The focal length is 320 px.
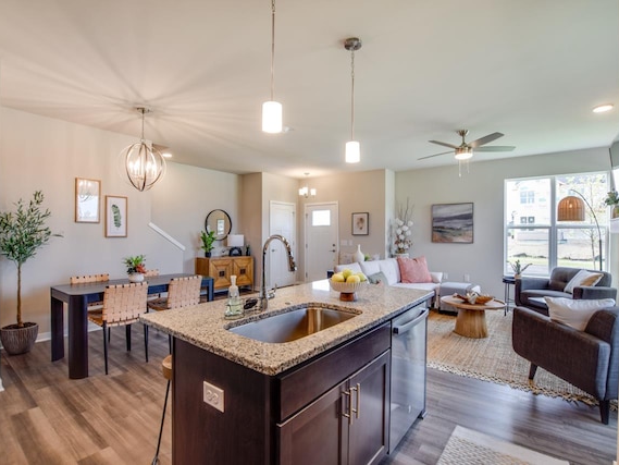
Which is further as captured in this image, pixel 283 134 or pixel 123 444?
pixel 283 134

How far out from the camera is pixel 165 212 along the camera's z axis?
628 centimetres

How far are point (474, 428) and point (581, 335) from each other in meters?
1.01

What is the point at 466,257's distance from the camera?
647 centimetres

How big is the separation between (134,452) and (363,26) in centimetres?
310

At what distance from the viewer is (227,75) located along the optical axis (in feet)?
9.46

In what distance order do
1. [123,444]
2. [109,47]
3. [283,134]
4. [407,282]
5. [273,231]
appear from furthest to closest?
[273,231], [407,282], [283,134], [109,47], [123,444]

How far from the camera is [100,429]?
83.9 inches

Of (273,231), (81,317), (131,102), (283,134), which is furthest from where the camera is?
(273,231)

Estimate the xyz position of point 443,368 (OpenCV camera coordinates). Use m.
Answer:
(1.30, 1.33, 3.18)

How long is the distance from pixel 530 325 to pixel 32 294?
17.2ft

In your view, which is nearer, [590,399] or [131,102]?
[590,399]

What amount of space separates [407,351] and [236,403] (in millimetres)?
1246

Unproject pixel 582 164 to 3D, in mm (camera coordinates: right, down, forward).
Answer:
(4519, -1119, 5452)

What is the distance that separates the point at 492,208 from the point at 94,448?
6.65 metres

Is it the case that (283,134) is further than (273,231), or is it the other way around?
(273,231)

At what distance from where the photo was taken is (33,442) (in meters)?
1.98

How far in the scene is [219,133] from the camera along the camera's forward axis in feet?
14.8

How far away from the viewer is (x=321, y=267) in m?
7.84

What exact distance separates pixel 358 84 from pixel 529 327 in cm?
262

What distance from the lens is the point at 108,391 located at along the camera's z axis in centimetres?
264

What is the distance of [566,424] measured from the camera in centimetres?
229

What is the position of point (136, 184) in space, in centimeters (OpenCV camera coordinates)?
(-222, -61, 408)
